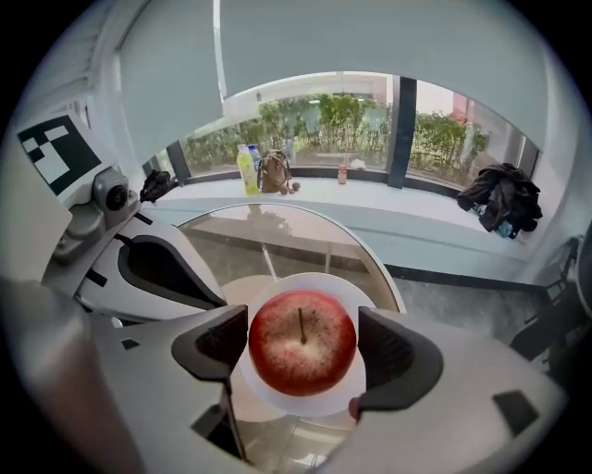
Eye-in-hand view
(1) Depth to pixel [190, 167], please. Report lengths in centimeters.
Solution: 112.6 cm
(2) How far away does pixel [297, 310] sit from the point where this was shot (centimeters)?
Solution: 9.7 cm
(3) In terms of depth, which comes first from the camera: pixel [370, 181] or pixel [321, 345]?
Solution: Pixel [321, 345]
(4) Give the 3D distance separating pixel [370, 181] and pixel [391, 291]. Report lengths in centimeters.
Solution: 68.9 cm
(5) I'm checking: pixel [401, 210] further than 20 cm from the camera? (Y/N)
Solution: Y
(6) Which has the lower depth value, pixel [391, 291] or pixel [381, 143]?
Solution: Pixel [391, 291]
